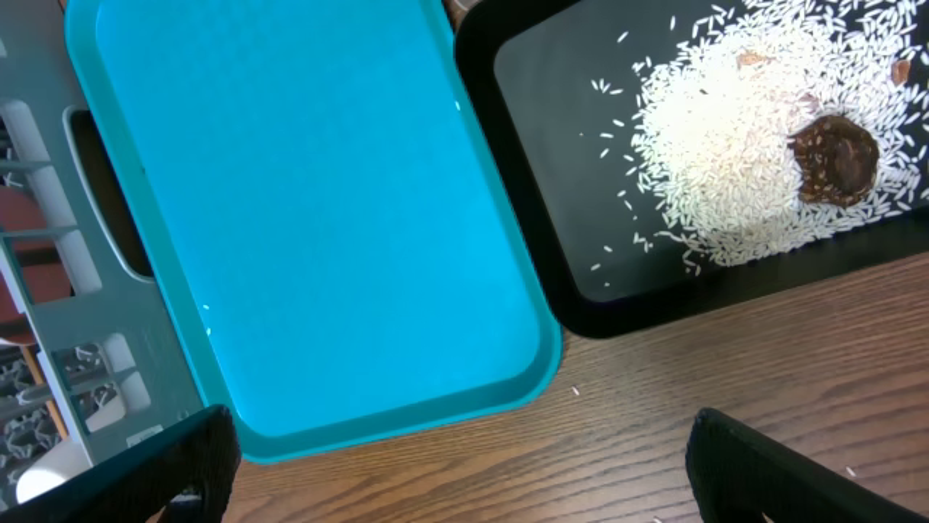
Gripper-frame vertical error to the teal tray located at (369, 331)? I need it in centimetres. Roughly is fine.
down by 12cm

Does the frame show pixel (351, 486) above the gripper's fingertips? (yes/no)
no

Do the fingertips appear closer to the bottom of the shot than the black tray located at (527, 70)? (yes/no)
yes

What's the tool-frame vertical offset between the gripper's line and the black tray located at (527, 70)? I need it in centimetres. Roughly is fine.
up by 6cm

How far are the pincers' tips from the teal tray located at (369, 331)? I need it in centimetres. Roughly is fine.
~25cm

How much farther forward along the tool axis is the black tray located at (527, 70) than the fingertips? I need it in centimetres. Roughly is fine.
~22cm

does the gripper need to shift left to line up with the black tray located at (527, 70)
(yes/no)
no

